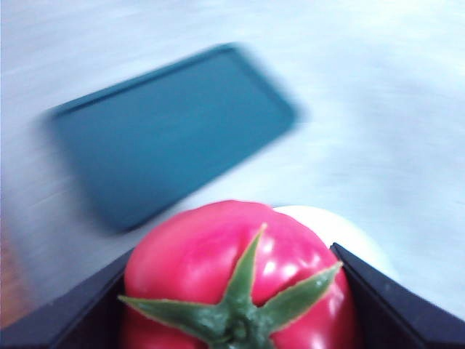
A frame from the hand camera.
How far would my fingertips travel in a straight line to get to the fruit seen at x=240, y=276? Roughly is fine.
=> roughly 0.03 metres
